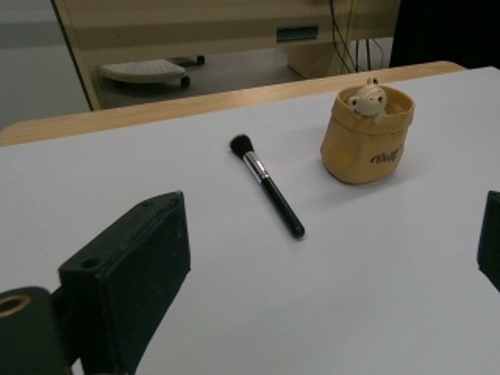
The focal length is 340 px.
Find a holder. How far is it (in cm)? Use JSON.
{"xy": [366, 135], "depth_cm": 30.9}
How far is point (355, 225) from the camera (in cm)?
30.1
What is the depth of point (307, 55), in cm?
201.2
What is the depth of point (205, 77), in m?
2.010
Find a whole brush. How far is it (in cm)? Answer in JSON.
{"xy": [267, 185], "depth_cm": 32.0}
